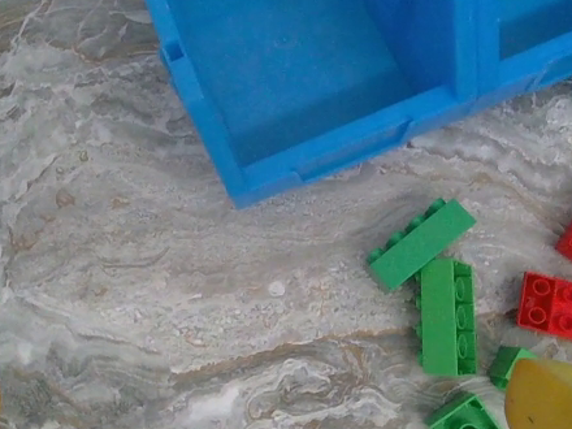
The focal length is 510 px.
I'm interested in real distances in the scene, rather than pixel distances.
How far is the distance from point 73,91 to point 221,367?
23.4 cm

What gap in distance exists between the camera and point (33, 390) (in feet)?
1.079

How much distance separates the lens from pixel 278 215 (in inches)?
13.56

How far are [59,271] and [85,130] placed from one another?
0.347 ft

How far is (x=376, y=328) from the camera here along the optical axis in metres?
0.324

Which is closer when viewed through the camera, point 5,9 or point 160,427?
point 160,427

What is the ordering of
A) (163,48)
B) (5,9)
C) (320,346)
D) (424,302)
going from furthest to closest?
(5,9) → (320,346) → (424,302) → (163,48)

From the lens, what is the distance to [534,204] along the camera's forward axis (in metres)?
0.335

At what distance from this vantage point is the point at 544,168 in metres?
0.339

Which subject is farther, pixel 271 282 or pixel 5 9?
pixel 5 9

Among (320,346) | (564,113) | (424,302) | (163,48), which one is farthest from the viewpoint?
(564,113)

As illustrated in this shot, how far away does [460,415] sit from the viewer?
29.3 cm

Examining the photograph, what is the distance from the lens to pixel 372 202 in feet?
1.123

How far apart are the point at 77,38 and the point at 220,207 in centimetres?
18.6

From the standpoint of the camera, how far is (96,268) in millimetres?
345

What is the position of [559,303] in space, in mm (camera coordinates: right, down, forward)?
(154, 50, 302)

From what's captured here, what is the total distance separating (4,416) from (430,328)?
0.279 m

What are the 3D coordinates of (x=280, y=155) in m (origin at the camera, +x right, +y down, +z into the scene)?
(-0.004, -0.034, 0.294)

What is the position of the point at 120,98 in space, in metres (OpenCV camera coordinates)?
(-0.125, -0.088, 0.374)

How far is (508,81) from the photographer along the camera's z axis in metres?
0.297

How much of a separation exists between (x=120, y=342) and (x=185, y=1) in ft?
0.843

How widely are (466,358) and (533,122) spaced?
16.0 cm
